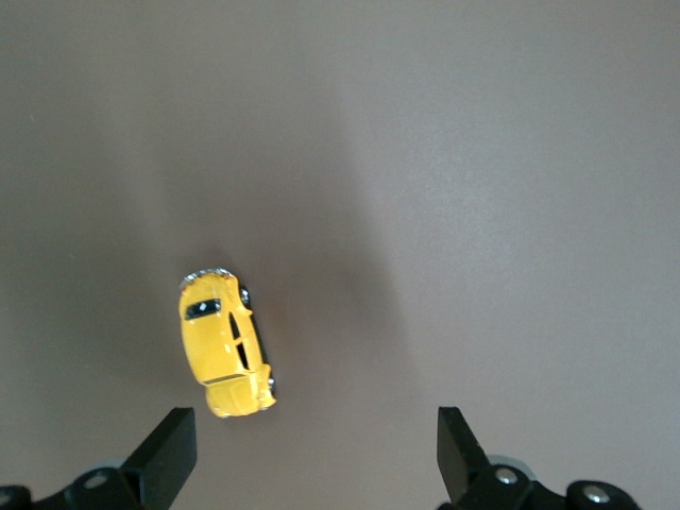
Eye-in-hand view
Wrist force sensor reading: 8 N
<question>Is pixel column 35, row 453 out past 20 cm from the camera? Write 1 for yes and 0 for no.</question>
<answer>1</answer>
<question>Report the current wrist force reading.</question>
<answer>8 N</answer>
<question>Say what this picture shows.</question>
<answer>The picture shows a yellow toy car on a plain grey surface, with two black gripper fingers at the bottom edge.</answer>
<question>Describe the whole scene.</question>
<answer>A small yellow toy car sits on a plain grey surface, left of centre. Two black gripper fingers with metal screws reach in from the bottom edge, and a soft shadow falls across the surface around the car.</answer>
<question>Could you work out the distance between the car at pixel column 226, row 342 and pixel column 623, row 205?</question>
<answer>roughly 27.8 cm</answer>
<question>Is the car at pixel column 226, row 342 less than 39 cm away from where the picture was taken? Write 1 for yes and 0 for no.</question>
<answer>1</answer>
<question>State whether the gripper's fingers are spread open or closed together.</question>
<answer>The gripper's fingers are spread open.</answer>
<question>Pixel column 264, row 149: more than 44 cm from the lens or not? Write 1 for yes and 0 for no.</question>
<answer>0</answer>
